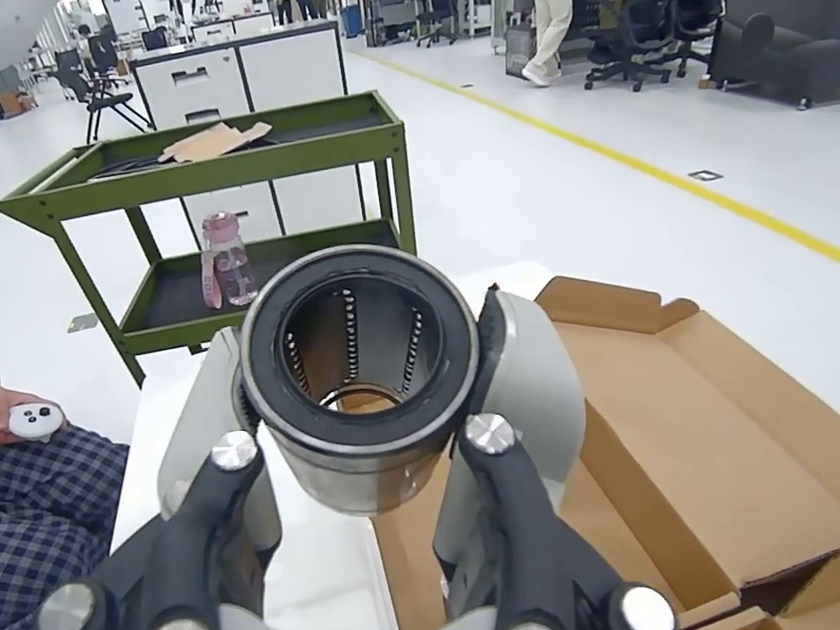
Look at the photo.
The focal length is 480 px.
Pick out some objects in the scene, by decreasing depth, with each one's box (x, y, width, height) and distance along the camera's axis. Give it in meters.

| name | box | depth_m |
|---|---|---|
| white cabinet | [184, 182, 98, 60] | 1.968 |
| white cabinet | [239, 28, 107, 82] | 1.613 |
| white cabinet | [134, 47, 116, 82] | 1.587 |
| pink water bottle | [202, 212, 57, 94] | 1.068 |
| brown cardboard piece | [160, 122, 112, 42] | 0.988 |

